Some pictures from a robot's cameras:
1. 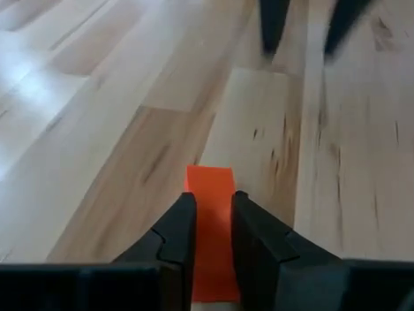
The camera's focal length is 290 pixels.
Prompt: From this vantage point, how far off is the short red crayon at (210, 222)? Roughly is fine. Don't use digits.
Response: Ten centimetres.

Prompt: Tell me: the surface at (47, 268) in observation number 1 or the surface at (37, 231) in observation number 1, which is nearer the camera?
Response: The surface at (47, 268) in observation number 1.

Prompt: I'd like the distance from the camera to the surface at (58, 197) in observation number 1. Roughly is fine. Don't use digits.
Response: Twelve centimetres.

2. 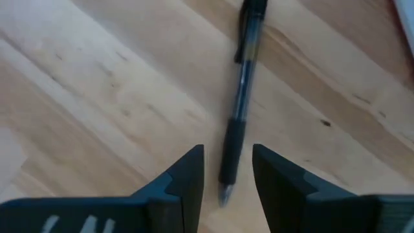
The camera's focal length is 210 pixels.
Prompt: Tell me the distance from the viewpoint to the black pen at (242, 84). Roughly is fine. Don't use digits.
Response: Thirteen centimetres.

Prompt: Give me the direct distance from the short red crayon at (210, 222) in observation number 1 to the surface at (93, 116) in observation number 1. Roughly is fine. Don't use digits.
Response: Ten centimetres.

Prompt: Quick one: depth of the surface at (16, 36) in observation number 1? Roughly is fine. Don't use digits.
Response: Twenty-two centimetres.

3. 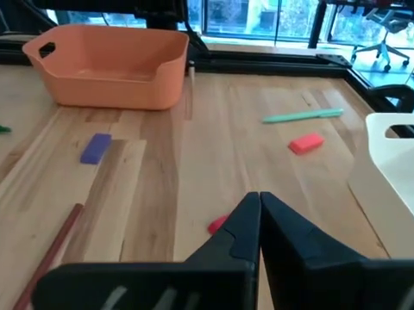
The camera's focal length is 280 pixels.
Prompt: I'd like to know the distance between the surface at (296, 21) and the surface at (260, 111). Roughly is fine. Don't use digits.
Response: Three hundred twelve centimetres.

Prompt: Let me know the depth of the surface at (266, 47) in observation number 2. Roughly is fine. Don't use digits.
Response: Thirteen centimetres.

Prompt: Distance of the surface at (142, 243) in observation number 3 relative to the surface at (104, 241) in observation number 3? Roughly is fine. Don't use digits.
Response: Three centimetres.

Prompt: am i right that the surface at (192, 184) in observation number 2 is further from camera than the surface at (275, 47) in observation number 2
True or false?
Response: False.

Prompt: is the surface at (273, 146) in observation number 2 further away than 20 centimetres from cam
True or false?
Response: False.

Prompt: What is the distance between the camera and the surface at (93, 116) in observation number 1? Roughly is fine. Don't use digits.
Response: Fifteen centimetres.

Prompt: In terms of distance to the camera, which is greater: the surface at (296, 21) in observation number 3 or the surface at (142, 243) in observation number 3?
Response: The surface at (296, 21) in observation number 3.

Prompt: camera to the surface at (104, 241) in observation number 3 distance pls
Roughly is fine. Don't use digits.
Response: Twenty-five centimetres.

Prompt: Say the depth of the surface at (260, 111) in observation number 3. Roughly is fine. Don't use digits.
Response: Forty-three centimetres.

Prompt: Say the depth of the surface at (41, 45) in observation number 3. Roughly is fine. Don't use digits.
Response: Forty centimetres.

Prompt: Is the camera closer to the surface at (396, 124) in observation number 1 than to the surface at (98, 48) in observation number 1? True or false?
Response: True.

